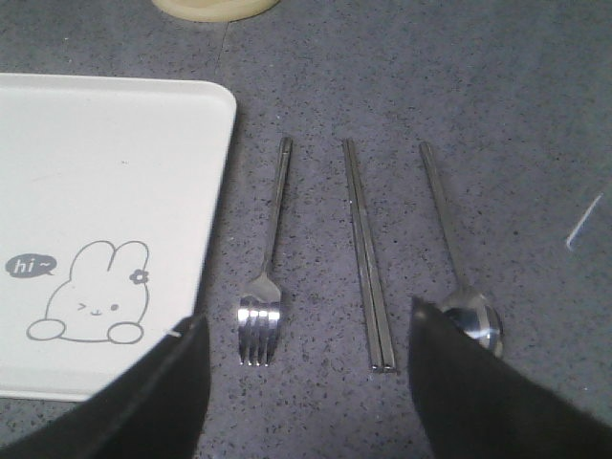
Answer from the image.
**How far must I push the gripper forward so the fingertips line up with the fork @ (260, 298)?**
Approx. 157 mm.

**How far must I push the gripper forward so the fingertips line up with the white plate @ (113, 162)?**
Approx. 256 mm.

**How far must I push the gripper forward so the fingertips line up with the spoon?**
Approx. 155 mm.

**What lateral correction lines the TCP up with the spoon?**
Right: 96 mm.

**Must the end effector translate rightward to align with the fork @ (260, 298)? Answer yes or no.**
No.

**Horizontal alignment with the white plate requires moving which way, left or right?**
Left.

